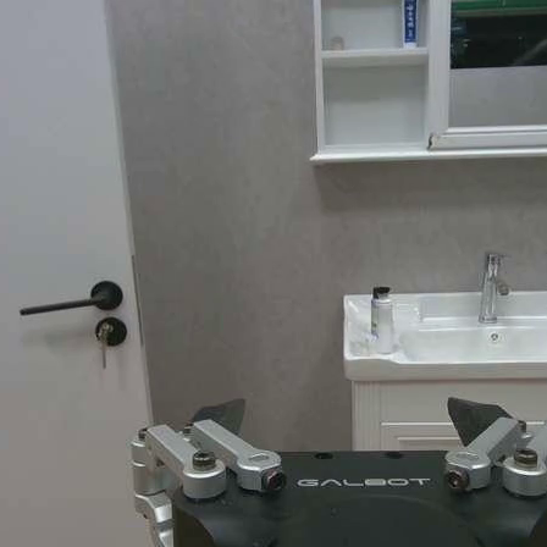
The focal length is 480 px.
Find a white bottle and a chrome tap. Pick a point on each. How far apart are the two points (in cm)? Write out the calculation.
White bottle: pixel (382, 310), depth ≈ 103.9 cm
Chrome tap: pixel (493, 286), depth ≈ 125.3 cm
Offset across the image ≈ 32.2 cm
Depth offset = 125.3 - 103.9 = 21.4 cm
Distance = √(offset across the image² + depth offset²) = √(32.2² + 21.4²) = 38.7 cm
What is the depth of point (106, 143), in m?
0.81
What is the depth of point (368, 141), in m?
1.25
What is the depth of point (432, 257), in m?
1.31
